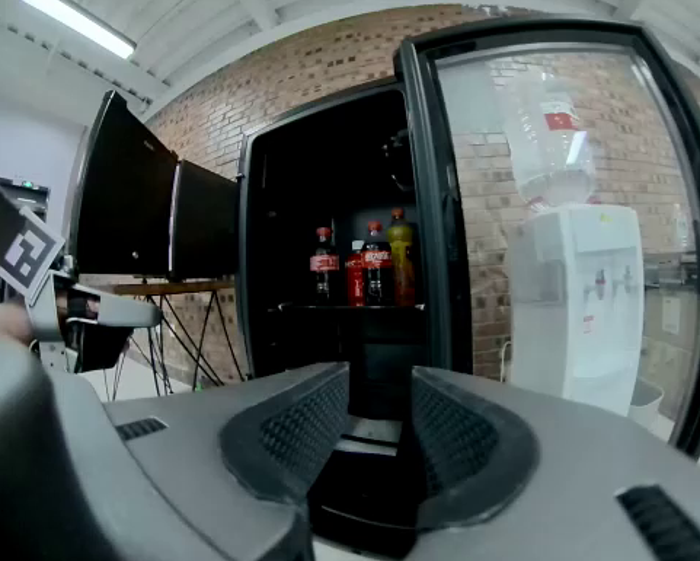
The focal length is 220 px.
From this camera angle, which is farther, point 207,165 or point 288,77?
point 207,165

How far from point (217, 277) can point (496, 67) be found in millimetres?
1149

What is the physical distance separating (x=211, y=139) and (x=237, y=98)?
0.35 meters

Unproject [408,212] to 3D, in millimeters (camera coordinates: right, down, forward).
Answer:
(147, -177, 534)

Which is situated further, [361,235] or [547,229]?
[361,235]

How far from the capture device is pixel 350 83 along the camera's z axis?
96.7 centimetres

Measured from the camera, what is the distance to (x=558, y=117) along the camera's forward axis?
5.79 inches

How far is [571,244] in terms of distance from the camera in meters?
0.16

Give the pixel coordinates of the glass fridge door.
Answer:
[566,228]

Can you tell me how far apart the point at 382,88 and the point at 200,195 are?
91.2 cm

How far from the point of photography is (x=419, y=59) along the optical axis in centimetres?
19.7

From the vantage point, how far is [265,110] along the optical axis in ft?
3.78

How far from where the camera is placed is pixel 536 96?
0.15 m

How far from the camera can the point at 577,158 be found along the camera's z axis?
0.14 metres

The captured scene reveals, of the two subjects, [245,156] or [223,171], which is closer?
[245,156]

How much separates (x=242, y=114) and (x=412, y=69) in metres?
1.56

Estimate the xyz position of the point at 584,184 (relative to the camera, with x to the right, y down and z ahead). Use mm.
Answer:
(258, -105, 146)

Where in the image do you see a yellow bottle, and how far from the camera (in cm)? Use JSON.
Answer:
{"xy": [400, 255], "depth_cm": 50.5}

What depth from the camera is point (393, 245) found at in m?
0.52
